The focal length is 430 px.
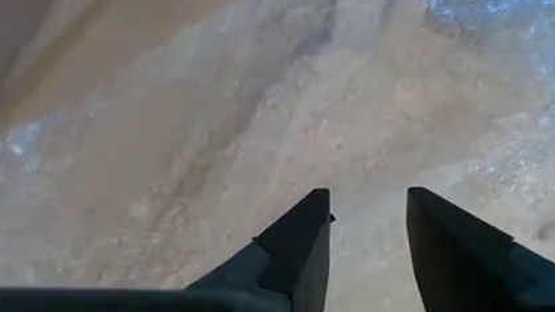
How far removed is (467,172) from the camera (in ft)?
0.722

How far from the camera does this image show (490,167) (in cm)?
22.2

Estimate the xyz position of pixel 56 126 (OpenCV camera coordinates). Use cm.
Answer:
(-11.1, -1.5, 22.8)

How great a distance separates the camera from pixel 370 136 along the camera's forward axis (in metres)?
0.228

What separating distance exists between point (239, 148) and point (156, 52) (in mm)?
78

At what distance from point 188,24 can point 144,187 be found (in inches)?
4.05

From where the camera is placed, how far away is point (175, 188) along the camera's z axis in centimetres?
21.6

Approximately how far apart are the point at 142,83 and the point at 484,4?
22.3 centimetres

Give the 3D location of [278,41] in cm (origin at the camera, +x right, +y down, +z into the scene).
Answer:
(0.1, -6.8, 25.4)

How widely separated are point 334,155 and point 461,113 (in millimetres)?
80

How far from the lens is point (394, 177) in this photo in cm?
21.9

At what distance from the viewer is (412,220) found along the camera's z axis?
0.278ft

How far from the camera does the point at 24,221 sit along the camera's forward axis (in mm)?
208

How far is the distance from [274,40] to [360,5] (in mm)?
62

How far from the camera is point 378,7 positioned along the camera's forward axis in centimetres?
26.7

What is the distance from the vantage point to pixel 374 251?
0.203m

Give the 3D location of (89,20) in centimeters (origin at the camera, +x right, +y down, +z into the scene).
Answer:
(-10.9, -7.9, 25.7)

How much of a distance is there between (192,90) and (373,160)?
0.105 meters
